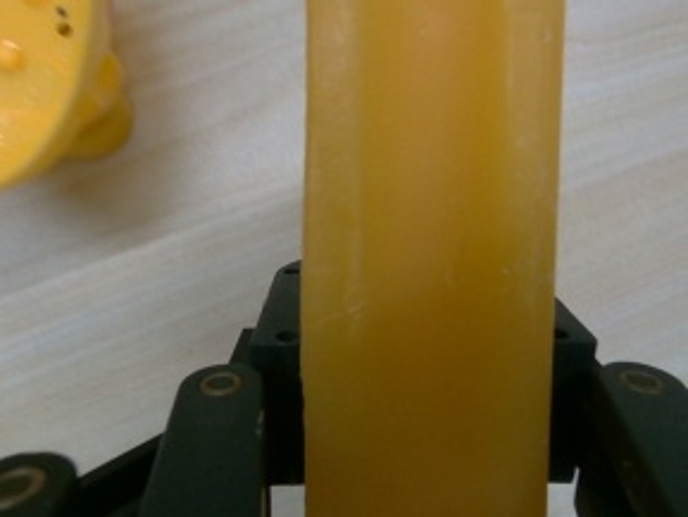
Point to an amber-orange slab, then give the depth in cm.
<432, 213>, 6.4 cm

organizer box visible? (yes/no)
no

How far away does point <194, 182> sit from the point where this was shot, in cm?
17.9

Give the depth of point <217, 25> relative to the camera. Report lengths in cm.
18.4

